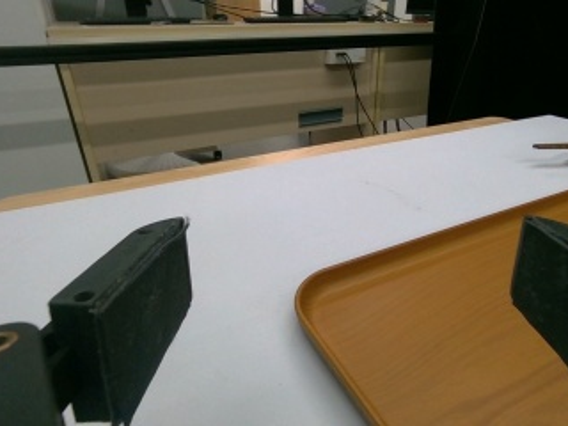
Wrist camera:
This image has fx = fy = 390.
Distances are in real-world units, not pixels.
Between the point at [426, 403] and the point at [414, 251], how far is it? A rough figure will do.
12 cm.

How far does the point at [464, 173] lie from the point of view of this shot? A rough figure will do.
40 cm.

Please tell me whether the point at [157, 320] or the point at [426, 403] is farther from the camera.
The point at [426, 403].

